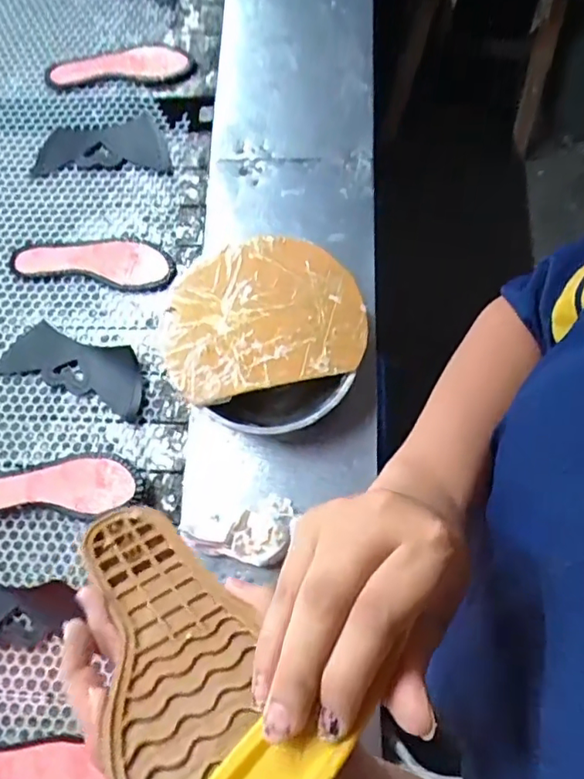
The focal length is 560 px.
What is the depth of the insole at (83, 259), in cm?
82.2
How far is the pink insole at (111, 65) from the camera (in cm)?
96.1
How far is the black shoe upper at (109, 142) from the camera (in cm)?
89.5
